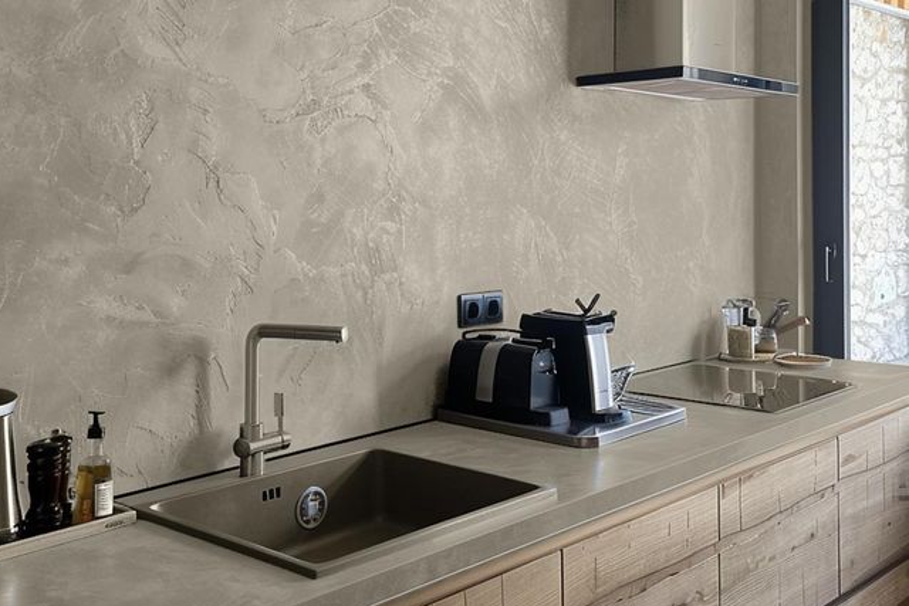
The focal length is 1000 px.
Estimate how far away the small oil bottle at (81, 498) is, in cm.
160.4
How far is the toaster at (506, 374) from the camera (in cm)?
223.0
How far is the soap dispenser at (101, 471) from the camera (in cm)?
160.9
